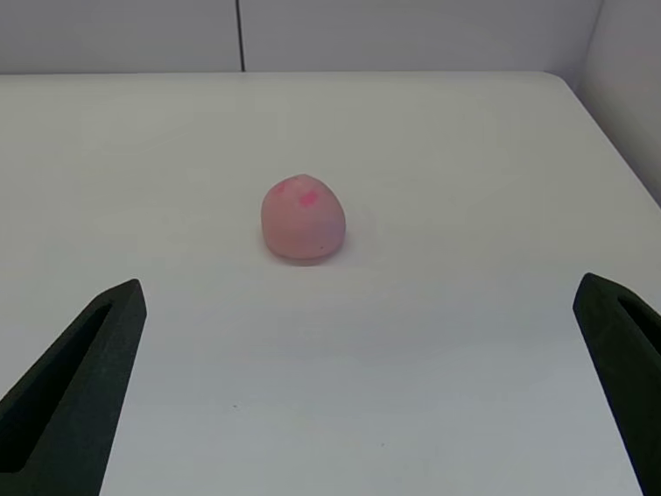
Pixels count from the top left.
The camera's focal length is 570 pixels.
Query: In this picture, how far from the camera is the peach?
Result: 38.3 centimetres
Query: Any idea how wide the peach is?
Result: 5.9 centimetres
